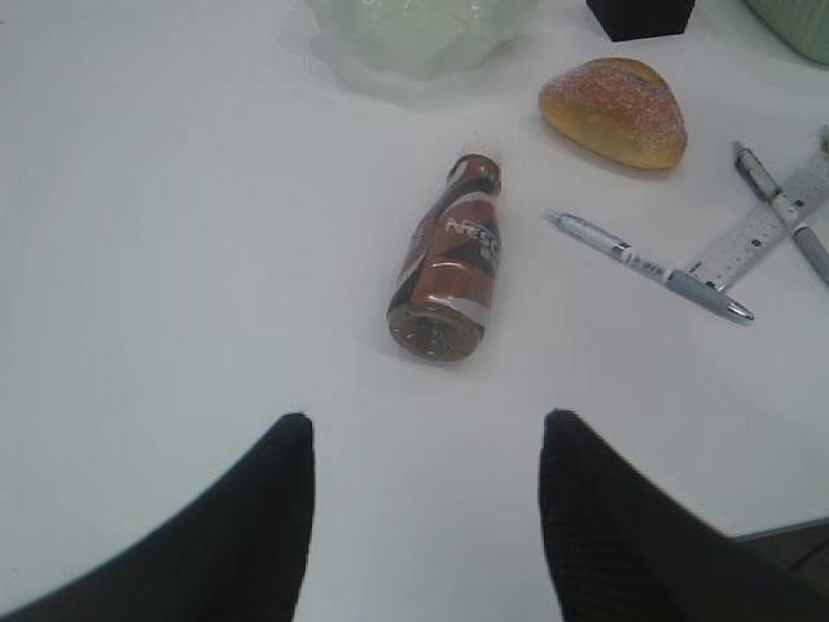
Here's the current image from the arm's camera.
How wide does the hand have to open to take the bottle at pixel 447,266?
5.5 centimeters or so.
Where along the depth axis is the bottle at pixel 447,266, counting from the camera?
Close to 36.4 centimeters.
